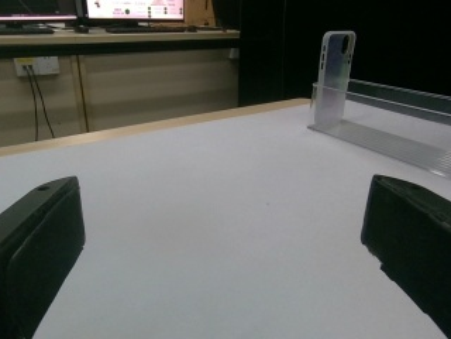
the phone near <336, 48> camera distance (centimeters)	46.3
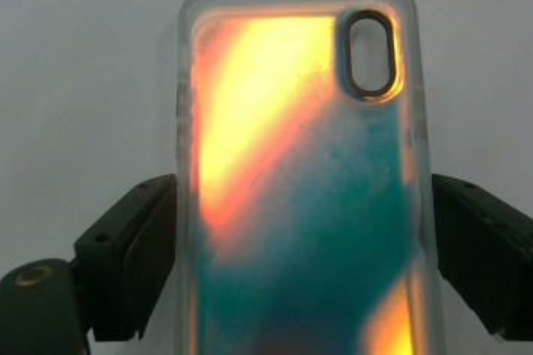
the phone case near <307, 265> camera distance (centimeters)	8.5
